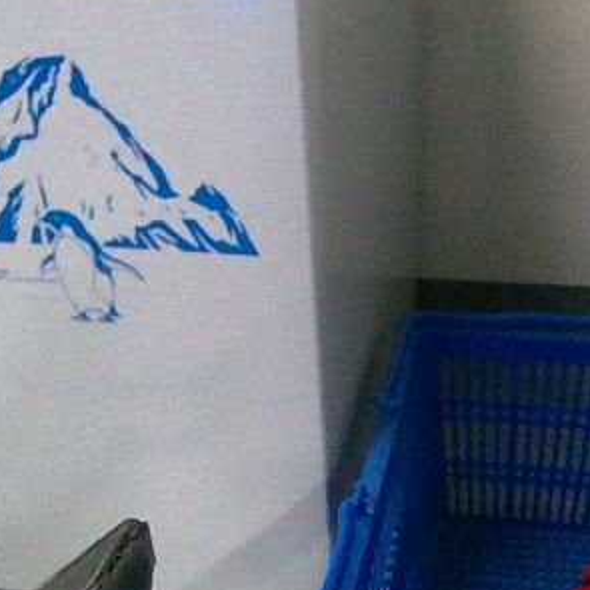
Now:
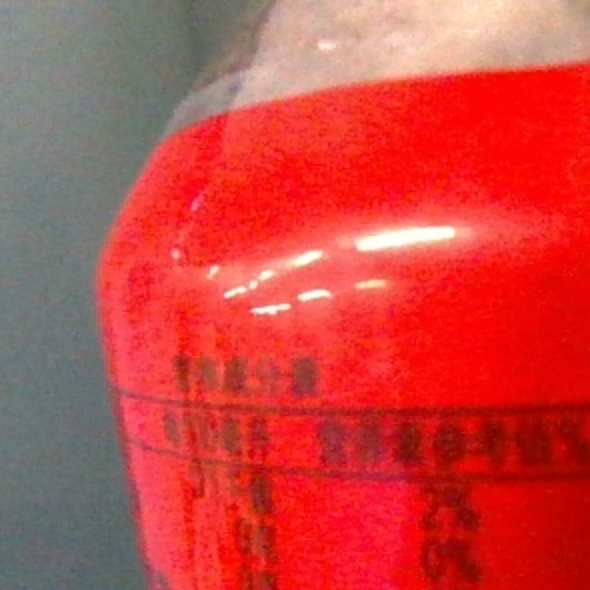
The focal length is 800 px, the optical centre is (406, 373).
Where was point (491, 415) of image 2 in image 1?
out of view
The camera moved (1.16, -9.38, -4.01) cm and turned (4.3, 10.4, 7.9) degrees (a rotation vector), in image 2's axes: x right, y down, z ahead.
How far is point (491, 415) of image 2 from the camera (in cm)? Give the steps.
Match in image 1: out of view, so can't triangulate
Depth by eye ≈ 5.8 cm
